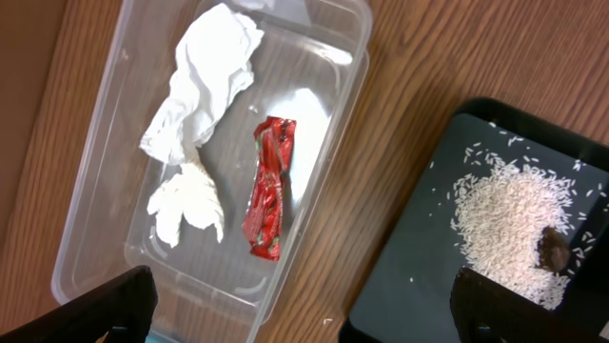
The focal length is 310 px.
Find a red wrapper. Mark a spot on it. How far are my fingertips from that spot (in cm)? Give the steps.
Where the fingertips would meet: at (301, 283), depth ≈ 9.5 cm
Red wrapper: at (273, 133), depth ≈ 30.5 cm
Ahead = object depth - fingertip depth = 30.5 - 9.5 = 21.0 cm
Right of the fingertips ≈ -2.8 cm
Down from the fingertips ≈ -7.1 cm
Distance = sqrt(ahead^2 + right^2 + down^2) = sqrt(21.0^2 + (-2.8)^2 + (-7.1)^2) = 22.3 cm
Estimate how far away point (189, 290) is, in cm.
36.3
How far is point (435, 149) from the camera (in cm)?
30.1
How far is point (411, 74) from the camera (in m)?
0.301
